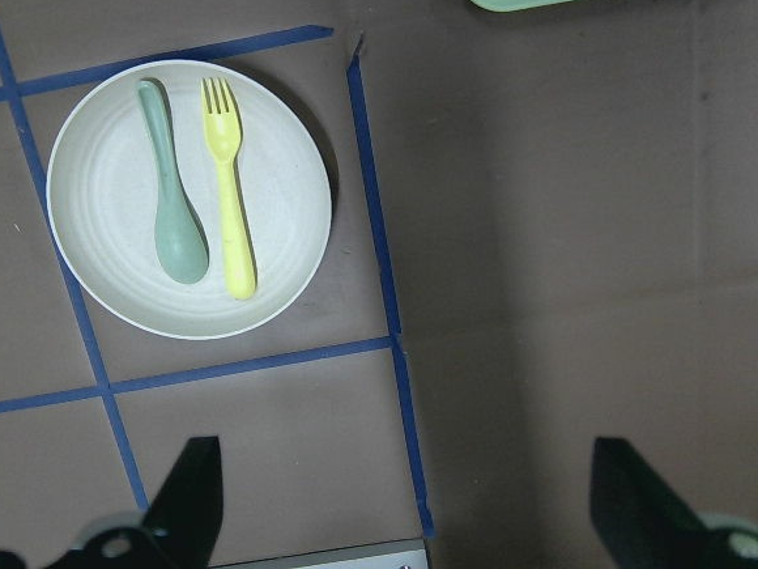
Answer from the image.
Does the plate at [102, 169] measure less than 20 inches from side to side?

yes

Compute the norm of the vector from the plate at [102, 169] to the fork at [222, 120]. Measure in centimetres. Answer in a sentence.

The straight-line distance between the plate at [102, 169] and the fork at [222, 120] is 9.8 centimetres.

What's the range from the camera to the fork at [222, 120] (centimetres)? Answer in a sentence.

The fork at [222, 120] has a depth from the camera of 43.3 centimetres.

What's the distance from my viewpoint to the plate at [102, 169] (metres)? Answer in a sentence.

The plate at [102, 169] appears at a camera distance of 0.448 metres.

